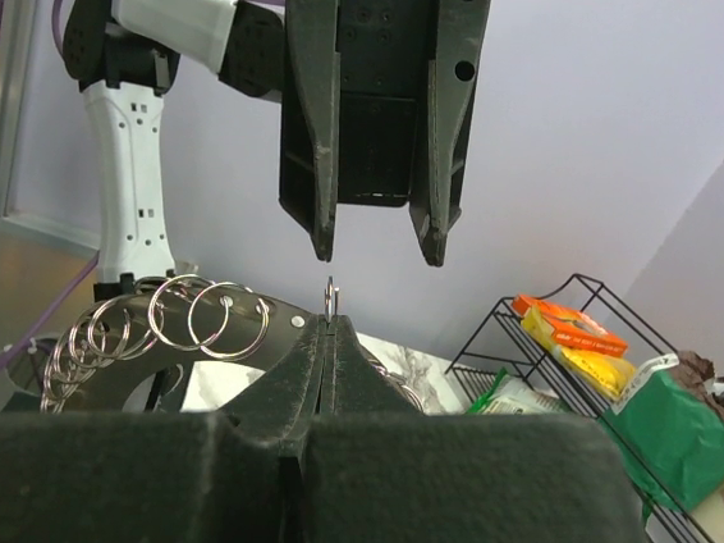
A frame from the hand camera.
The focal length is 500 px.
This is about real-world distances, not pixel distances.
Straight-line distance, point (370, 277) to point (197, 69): 42 centimeters.
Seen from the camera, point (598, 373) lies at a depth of 67 centimeters.
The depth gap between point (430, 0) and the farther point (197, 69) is 47 centimeters.
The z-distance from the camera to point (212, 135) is 72 centimeters.
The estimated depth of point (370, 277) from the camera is 87 centimeters.
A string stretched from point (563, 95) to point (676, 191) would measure 28 centimeters.
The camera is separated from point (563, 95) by 75 centimeters.
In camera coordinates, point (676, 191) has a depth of 85 centimeters.
